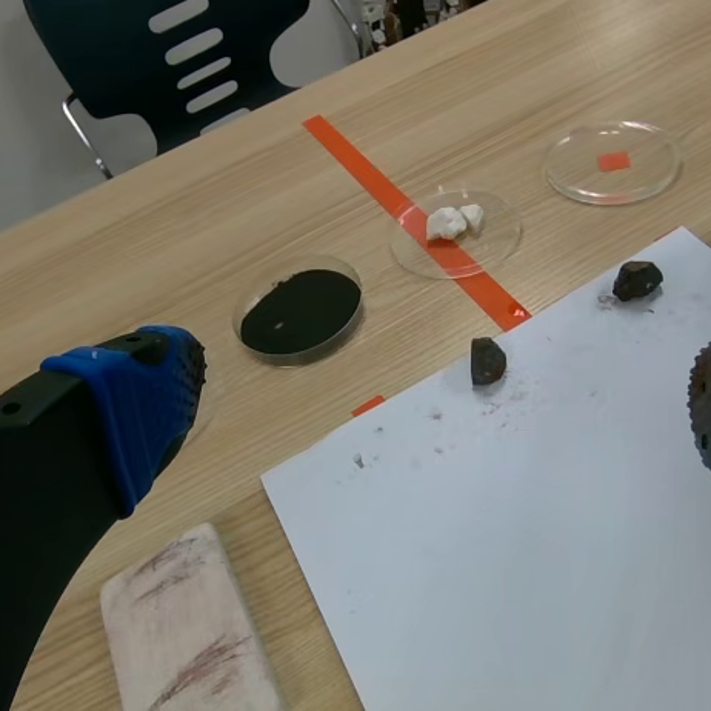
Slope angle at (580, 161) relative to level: 1 deg
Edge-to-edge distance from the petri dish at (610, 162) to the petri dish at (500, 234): 3.5 cm
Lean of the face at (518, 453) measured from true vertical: 90 deg
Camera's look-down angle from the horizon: 49 deg
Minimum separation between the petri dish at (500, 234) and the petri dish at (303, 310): 2.9 cm
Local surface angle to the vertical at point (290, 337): 87 deg
